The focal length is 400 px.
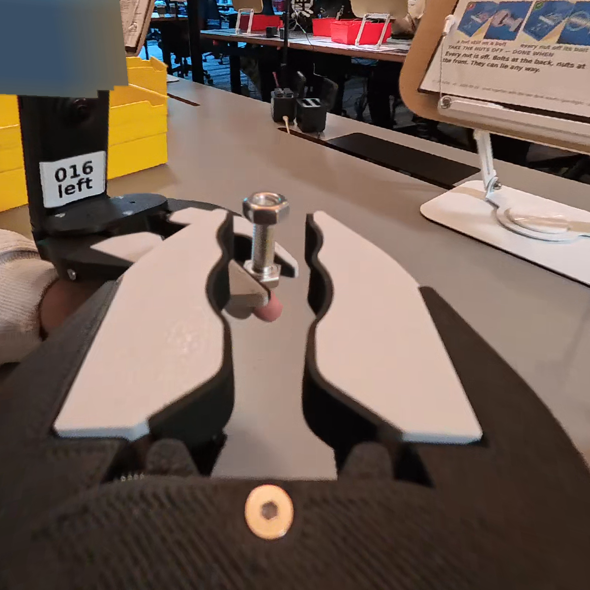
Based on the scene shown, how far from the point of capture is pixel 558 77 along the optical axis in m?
0.33

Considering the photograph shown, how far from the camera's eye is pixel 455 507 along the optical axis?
58 millimetres

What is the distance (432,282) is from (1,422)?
37.1 cm

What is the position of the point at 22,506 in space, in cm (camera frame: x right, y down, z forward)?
(-3.7, 2.8, 5.7)

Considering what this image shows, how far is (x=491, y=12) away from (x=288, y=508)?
0.47 meters

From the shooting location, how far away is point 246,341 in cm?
31.8

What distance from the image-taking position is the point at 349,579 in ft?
0.17

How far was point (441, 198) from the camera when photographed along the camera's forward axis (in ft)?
1.72

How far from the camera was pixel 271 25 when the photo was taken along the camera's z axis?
2562 millimetres

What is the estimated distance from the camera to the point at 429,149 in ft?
2.26

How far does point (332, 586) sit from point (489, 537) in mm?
21

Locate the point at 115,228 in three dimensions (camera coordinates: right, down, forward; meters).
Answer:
(-0.098, -0.038, 0.205)

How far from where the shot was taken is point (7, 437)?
0.06 m

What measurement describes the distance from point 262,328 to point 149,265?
0.23 meters

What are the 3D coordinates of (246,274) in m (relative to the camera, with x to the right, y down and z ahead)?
(-0.021, -0.010, 0.164)

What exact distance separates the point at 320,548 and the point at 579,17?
1.467 feet

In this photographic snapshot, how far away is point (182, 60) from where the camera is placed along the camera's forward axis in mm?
4000
